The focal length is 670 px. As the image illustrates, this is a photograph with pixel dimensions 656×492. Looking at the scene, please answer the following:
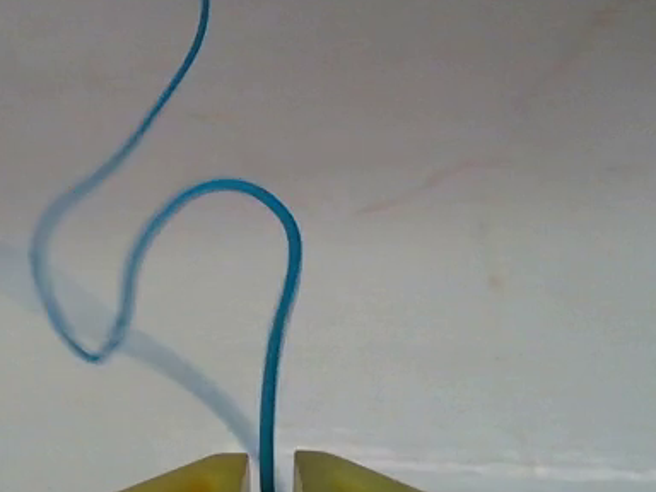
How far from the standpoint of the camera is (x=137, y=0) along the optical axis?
220 mm

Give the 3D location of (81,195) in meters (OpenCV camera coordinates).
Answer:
(-0.091, -0.019, 0.239)

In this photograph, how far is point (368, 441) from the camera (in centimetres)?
22.1

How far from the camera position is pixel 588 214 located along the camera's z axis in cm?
19.0

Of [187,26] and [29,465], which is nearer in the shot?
[187,26]

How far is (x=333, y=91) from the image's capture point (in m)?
0.20

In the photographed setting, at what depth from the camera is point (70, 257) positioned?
245 millimetres

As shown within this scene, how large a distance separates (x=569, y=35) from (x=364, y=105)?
5.8 cm

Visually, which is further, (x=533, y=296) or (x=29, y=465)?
(x=29, y=465)

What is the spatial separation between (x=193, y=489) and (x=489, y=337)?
0.459ft

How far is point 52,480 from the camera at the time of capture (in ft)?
0.87

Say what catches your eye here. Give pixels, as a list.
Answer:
- thin blue cable (202, 24)

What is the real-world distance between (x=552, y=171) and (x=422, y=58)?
0.05 meters

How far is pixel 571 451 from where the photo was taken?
202mm

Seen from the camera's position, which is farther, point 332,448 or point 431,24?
point 332,448

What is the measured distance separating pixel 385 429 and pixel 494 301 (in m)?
0.06

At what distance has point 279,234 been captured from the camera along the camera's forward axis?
21.8 cm

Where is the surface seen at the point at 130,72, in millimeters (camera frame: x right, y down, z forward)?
(-68, -59, 225)
